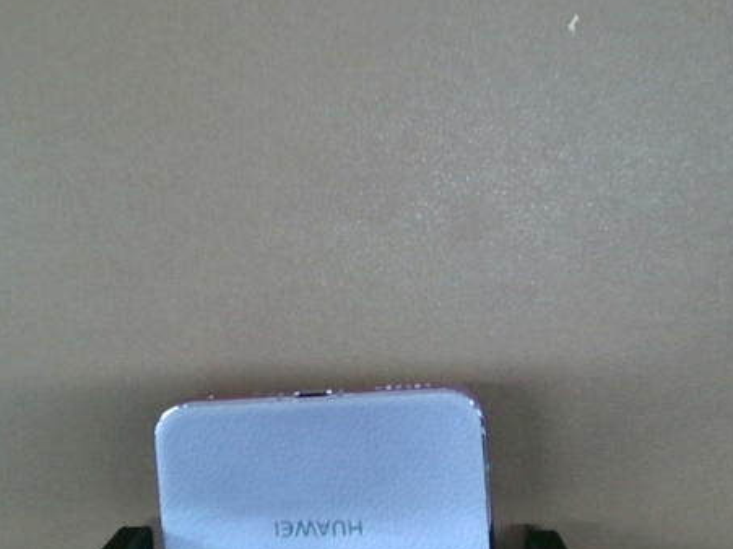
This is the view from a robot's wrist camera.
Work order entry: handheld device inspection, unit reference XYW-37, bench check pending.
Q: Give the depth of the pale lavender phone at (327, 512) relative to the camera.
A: 13.3 cm
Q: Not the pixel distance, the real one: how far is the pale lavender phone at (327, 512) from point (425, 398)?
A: 3.2 cm
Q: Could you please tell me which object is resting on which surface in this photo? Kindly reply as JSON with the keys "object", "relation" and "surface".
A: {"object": "phone", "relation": "on", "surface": "plain brownish-grey surface"}
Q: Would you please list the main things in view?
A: Phone, brownish-grey surface, dark gripper tips, small pale speck
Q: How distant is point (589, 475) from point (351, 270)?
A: 7.4 cm
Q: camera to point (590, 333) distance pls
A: 14.5 cm
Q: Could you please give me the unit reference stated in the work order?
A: XYW-37
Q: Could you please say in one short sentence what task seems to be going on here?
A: The gripper seems to be positioned around a phone, perhaps to pick it up or set it down.
